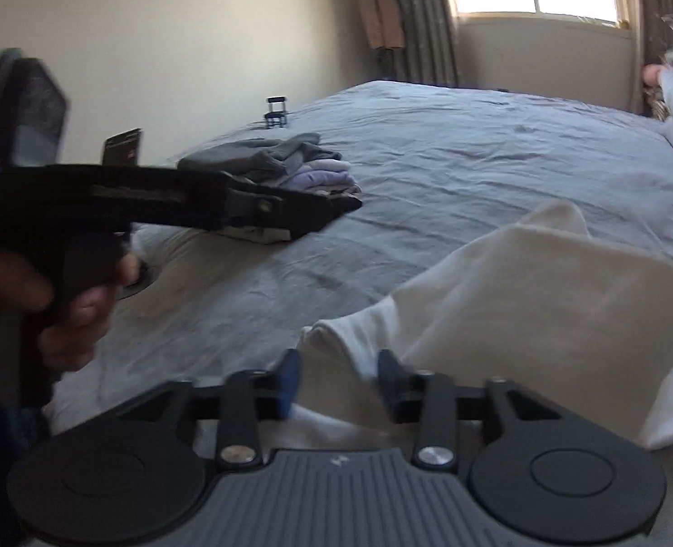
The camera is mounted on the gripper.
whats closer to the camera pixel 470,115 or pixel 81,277 Pixel 81,277.
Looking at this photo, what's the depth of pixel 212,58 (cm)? 153.6 cm.
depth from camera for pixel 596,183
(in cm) 40.4 cm.
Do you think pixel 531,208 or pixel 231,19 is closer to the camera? Pixel 531,208.
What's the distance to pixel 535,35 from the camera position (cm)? 156.2 cm.
